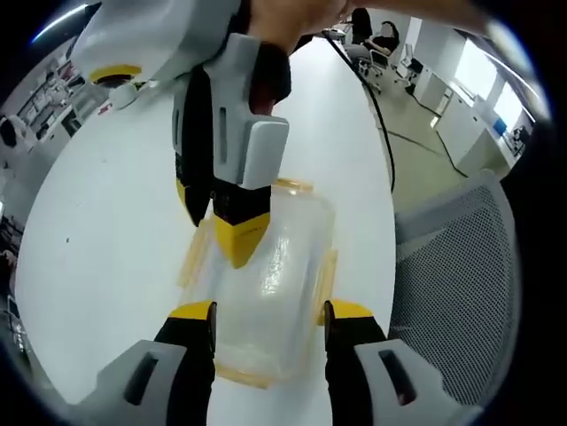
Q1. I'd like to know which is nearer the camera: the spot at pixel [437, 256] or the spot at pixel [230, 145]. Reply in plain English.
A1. The spot at pixel [230, 145] is in front.

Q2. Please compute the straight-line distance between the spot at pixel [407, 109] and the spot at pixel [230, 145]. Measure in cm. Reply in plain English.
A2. Close to 306.6 centimeters.

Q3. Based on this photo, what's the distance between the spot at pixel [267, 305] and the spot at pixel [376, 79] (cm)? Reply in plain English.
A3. I get 374.5 centimeters.

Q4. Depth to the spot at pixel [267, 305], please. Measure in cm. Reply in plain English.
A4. Somewhere near 19.1 centimeters.

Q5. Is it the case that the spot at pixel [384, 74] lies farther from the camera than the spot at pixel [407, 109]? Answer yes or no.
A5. yes

